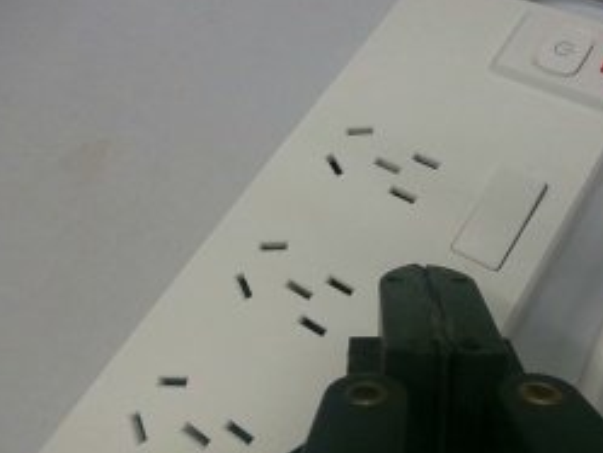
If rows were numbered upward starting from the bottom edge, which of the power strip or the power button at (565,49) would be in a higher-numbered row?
the power button

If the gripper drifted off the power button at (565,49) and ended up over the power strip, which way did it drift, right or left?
left

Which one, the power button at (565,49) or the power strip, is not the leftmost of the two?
the power button

